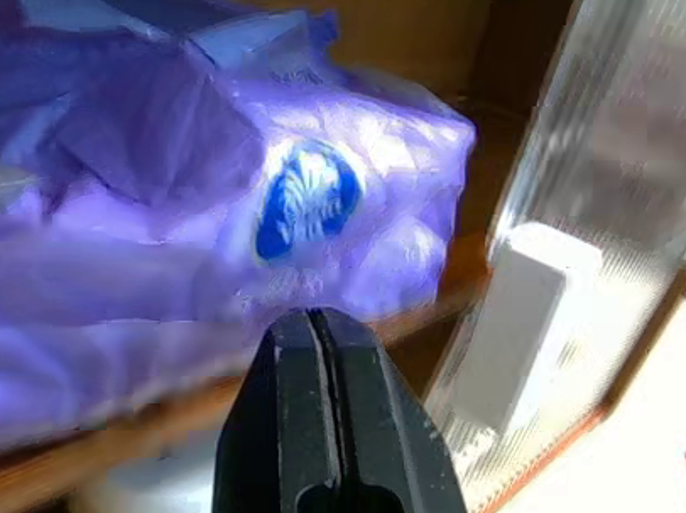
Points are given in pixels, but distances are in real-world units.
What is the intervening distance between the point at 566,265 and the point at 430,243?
0.128 ft

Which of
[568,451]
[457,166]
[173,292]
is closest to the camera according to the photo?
[173,292]

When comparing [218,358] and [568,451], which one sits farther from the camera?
[568,451]

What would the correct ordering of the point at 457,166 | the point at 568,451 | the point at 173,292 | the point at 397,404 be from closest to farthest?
the point at 397,404 → the point at 173,292 → the point at 457,166 → the point at 568,451

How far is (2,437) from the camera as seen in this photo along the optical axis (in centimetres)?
10.0

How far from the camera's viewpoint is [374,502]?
69 mm

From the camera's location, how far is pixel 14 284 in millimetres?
96

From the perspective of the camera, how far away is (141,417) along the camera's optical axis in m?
0.119

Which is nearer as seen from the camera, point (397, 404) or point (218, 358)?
point (397, 404)

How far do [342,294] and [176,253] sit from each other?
0.047 m

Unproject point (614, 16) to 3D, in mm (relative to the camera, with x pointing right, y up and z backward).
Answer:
(66, 59, -174)

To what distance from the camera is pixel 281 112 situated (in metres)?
0.116

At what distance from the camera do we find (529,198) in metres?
0.188

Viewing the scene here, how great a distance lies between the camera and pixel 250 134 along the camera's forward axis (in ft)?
0.356

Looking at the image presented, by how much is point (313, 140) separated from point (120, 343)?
1.89 inches

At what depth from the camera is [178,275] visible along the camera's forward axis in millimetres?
108

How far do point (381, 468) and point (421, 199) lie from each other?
8.5 centimetres

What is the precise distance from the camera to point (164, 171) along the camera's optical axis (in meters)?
0.105

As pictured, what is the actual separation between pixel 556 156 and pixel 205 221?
0.115 metres

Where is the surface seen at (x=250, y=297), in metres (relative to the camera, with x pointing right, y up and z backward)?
(-0.017, -0.008, -0.122)

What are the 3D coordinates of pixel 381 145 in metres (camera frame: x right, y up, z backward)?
(0.007, 0.021, -0.132)

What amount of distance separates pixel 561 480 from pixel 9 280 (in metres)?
0.374
